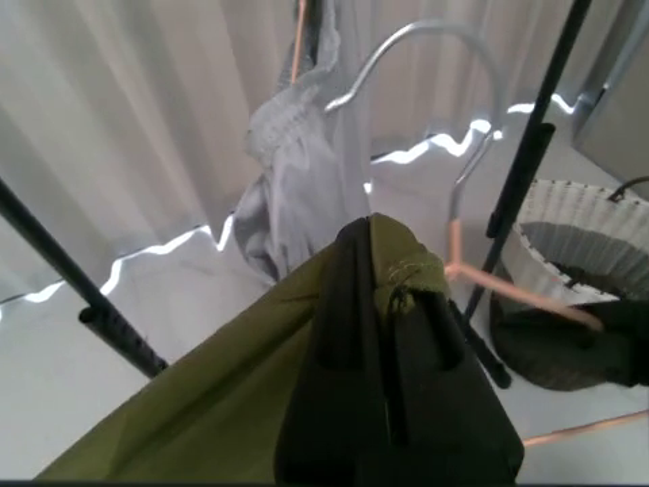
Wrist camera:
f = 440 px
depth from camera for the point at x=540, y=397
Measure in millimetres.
About 1185 mm
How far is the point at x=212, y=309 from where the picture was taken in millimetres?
About 1415 mm
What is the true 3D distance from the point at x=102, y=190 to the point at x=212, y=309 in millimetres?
About 491 mm
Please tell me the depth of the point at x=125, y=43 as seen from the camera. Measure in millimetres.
About 1038 mm
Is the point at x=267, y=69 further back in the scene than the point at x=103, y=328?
Yes
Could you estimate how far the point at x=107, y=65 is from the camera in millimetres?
About 1060 mm
